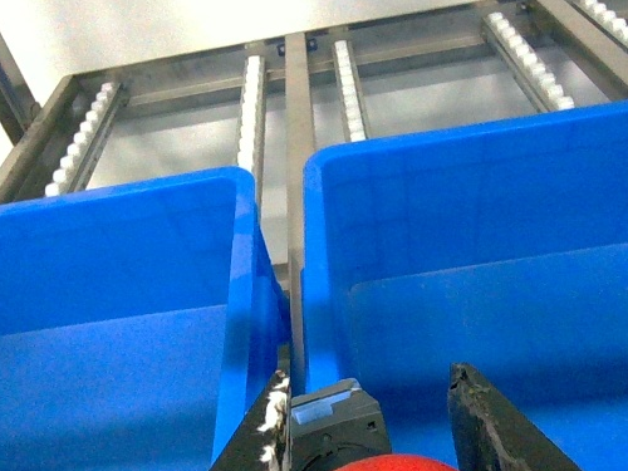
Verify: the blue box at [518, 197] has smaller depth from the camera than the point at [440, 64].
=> yes
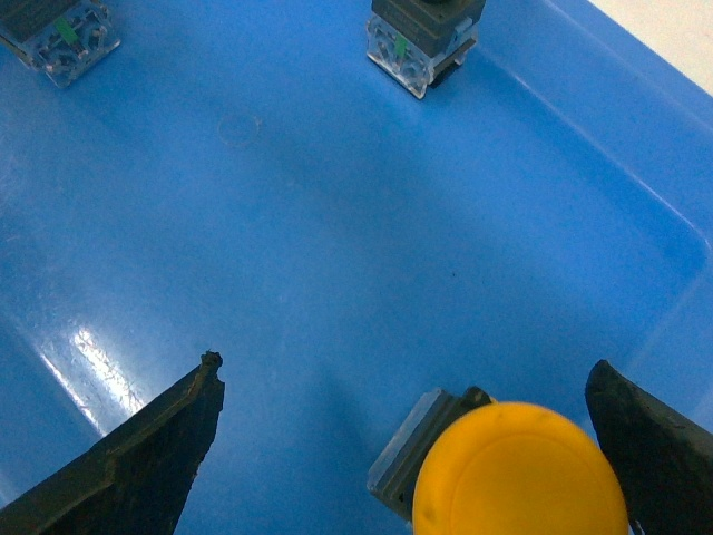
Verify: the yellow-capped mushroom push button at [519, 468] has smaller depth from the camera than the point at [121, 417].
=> yes
